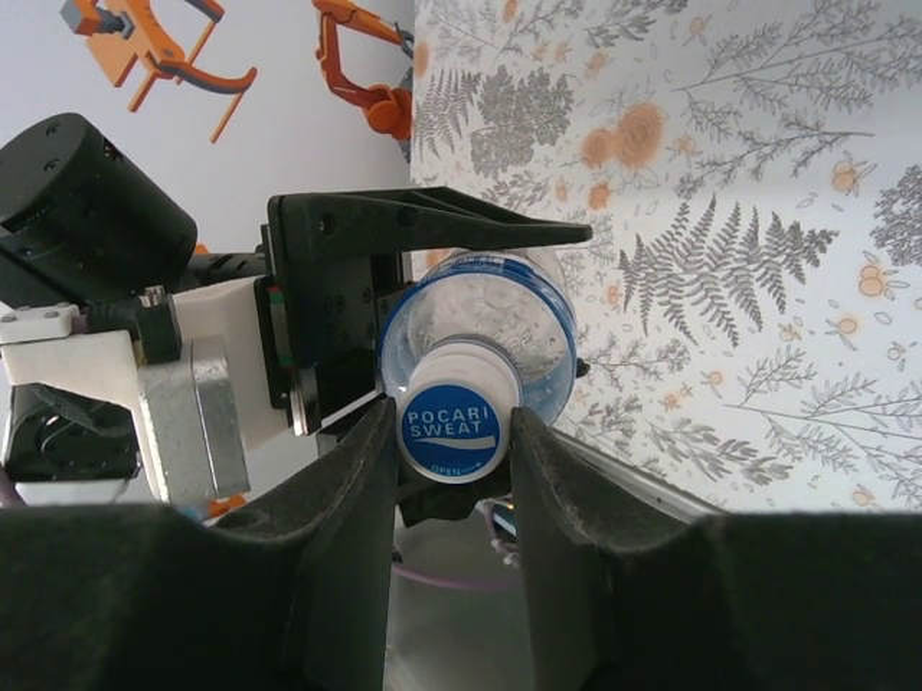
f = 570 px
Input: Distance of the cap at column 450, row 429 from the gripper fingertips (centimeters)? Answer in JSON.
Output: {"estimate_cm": 1.2}
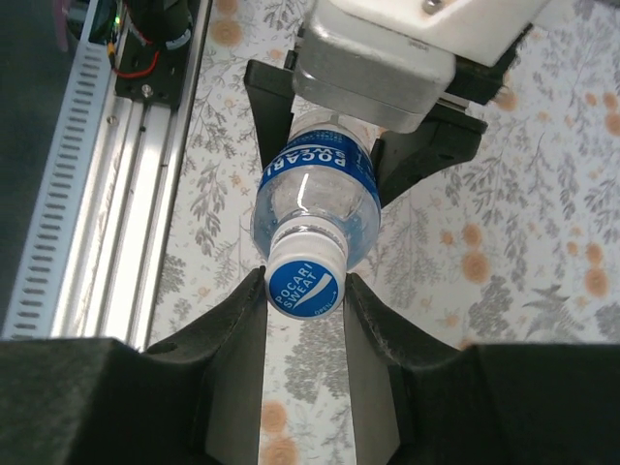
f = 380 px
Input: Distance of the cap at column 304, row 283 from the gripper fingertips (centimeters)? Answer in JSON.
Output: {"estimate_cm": 1.3}
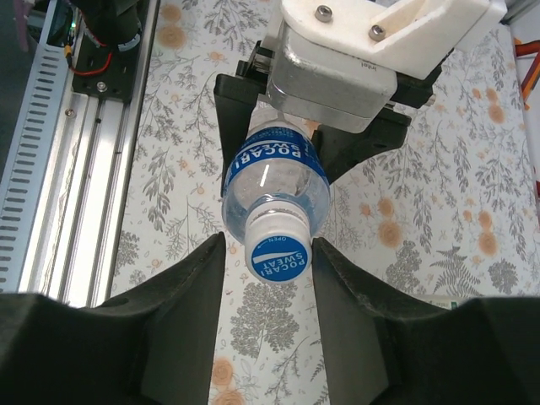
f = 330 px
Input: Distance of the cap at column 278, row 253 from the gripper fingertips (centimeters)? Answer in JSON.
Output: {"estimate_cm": 0.9}
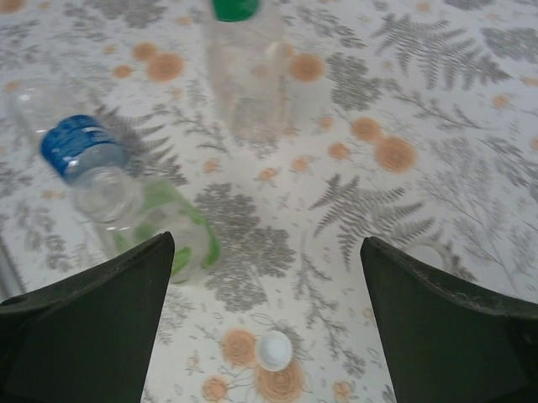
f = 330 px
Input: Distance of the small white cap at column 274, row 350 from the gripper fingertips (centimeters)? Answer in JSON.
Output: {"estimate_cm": 17.0}
